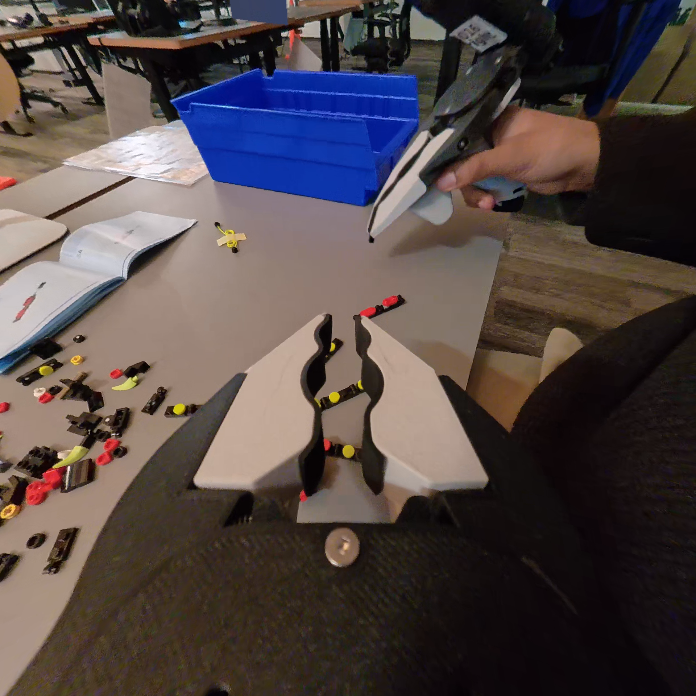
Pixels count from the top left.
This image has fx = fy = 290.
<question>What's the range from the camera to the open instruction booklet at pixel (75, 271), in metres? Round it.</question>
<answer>0.31 metres</answer>
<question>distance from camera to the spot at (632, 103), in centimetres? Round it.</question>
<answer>284 centimetres</answer>
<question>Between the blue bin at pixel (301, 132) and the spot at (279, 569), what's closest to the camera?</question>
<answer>The spot at (279, 569)</answer>
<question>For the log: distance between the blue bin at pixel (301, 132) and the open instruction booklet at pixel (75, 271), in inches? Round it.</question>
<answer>12 inches</answer>
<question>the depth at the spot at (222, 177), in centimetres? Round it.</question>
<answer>46 centimetres</answer>
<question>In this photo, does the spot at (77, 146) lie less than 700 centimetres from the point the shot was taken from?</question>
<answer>Yep</answer>
